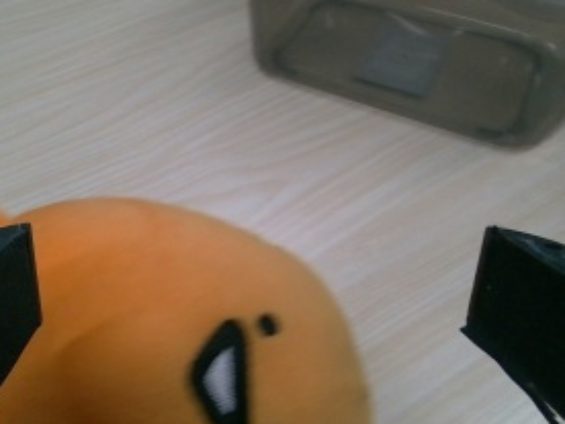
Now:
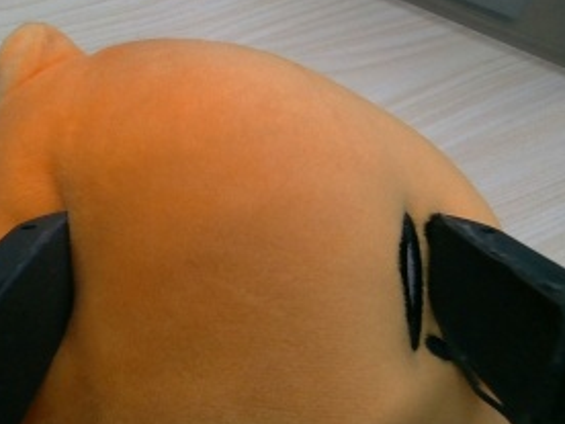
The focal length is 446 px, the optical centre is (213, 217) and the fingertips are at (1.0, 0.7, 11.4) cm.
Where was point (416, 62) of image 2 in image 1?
[339, 146]
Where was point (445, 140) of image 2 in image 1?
[363, 216]
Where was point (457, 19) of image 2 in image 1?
[371, 103]
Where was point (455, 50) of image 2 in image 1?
[372, 131]
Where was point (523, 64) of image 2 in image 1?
[431, 136]
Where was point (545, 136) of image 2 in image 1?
[451, 201]
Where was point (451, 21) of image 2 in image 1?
[366, 105]
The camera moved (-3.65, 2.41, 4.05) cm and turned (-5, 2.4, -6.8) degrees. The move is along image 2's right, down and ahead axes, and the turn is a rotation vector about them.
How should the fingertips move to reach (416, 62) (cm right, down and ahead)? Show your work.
Same point in image 1: (339, 146)
Lens distortion: small
Corrected for the turn = (339, 146) rotated by (5, -2.4, 6.8) degrees = (331, 121)
Parallax in x = 331 - 416 = -85 px
Pixels from centre = 331 - 213 = 118 px
Depth = (focal length * move right - pixels from centre * move ahead) / parallax = (446 * (-3.65) - 118 * 4.05) / (-85) = (-1627.9 - 477.9) / (-85) = -2105.8 / (-85) = 24.8 cm
Right of the camera = (x - centre x) * depth / focal length = (416 - 213) * 24.8 / 446 = 11.3 cm
Down from the camera = (y - centre y) * depth / focal length = (62 - 217) * 24.8 / 446 = -8.6 cm
From the fingertips = (right, down, depth) - fingertips = (11.3, -8.6, 24.8) - (1.0, 0.7, 11.4) = (10.3, -9.3, 13.4) cm
If I closed now, would that point be between the fingertips? no
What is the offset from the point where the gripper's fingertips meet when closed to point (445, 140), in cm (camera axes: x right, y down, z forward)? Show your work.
Same point in image 1: (363, 216)
Lens distortion: small
Corrected for the turn = (363, 216) rotated by (5, -2.4, 6.8) degrees = (344, 194)
Parallax in x = 344 - 445 = -101 px
Pixels from centre = 344 - 213 = 131 px
Depth = (focal length * move right - pixels from centre * move ahead) / parallax = (446 * (-3.65) - 131 * 4.05) / (-101) = (-1627.9 - 530.55) / (-101) = -2158.45 / (-101) = 21.4 cm
Right of the camera = (x - centre x) * depth / focal length = (445 - 213) * 21.4 / 446 = 11.1 cm
Down from the camera = (y - centre y) * depth / focal length = (140 - 217) * 21.4 / 446 = -3.7 cm
From the fingertips = (right, down, depth) - fingertips = (11.1, -3.7, 21.4) - (1.0, 0.7, 11.4) = (10.1, -4.4, 10.0) cm
If I closed now, would that point be between the fingertips? no
